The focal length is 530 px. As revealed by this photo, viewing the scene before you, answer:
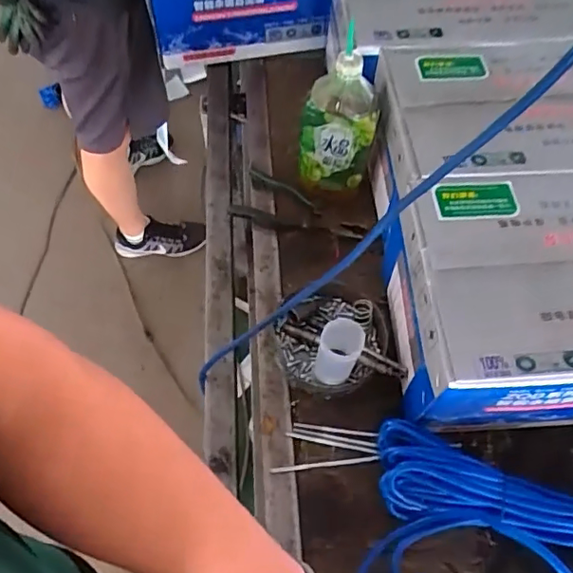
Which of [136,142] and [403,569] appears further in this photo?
[136,142]

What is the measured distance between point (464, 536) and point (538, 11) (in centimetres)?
67.4

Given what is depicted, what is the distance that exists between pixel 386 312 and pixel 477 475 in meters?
0.23

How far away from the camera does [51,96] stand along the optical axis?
1.98 metres

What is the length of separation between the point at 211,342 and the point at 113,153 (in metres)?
0.82

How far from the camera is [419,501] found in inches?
21.73

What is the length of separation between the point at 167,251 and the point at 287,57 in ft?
2.82

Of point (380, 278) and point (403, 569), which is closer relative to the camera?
point (403, 569)

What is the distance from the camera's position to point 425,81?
656 mm

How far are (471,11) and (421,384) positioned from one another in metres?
0.52

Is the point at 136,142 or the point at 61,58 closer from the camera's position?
the point at 61,58

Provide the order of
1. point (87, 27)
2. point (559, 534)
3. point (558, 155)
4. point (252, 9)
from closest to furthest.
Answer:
point (559, 534), point (558, 155), point (252, 9), point (87, 27)

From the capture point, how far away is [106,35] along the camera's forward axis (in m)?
1.08

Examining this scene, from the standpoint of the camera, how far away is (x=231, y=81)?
1.04 meters

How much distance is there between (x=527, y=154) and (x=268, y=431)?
43.1 cm

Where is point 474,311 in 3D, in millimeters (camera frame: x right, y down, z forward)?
(181, 24, 512)

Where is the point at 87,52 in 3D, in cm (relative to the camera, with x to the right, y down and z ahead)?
(-40.5, -47.7, 108.5)

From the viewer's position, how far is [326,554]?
55.6 centimetres

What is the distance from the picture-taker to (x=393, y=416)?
592mm

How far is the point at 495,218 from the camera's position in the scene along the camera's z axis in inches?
21.93

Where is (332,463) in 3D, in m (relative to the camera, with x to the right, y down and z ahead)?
(0.052, 0.198, 0.597)

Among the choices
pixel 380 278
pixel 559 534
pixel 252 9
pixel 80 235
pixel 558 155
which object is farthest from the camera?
pixel 80 235

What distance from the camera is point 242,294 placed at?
1.64 m
